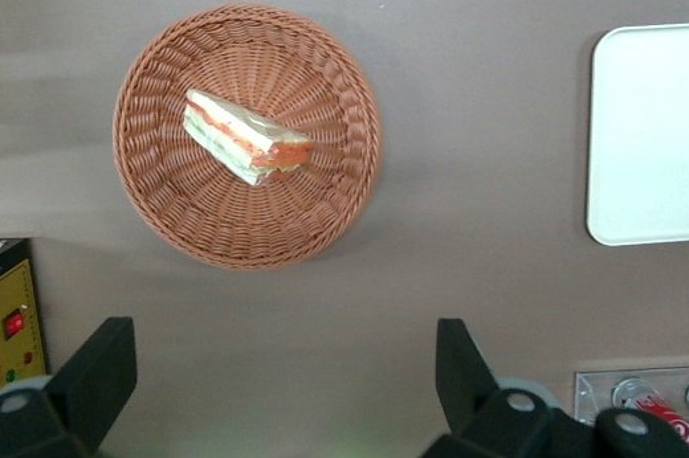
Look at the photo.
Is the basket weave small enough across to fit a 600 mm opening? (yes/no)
Yes.
